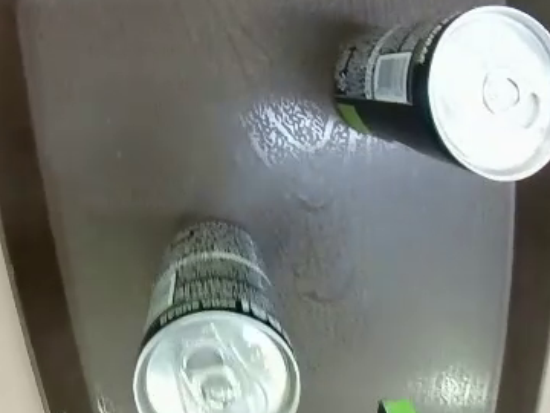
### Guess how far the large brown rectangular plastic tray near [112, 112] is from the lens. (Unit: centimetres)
25.0

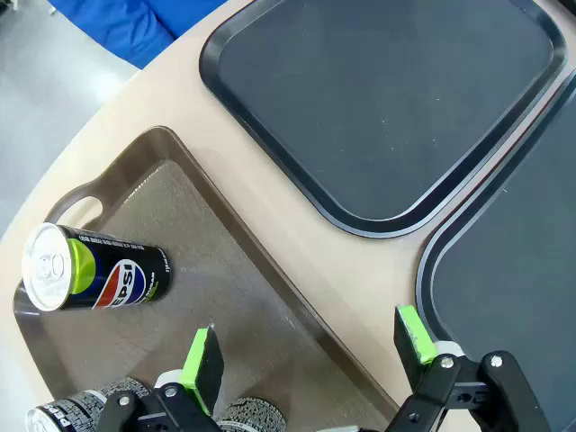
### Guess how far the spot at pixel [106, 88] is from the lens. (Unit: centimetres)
103.0

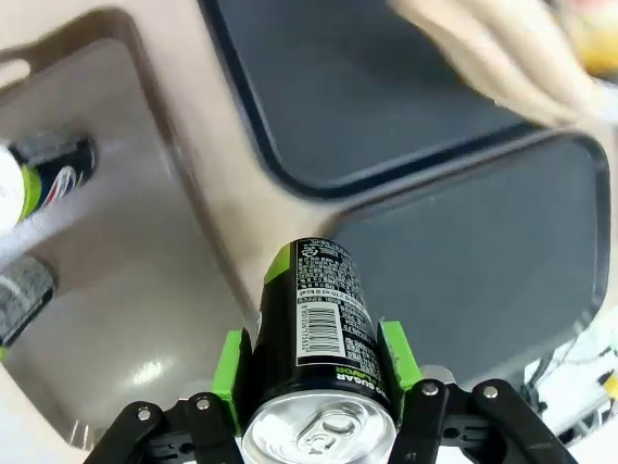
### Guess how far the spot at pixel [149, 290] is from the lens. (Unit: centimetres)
32.2

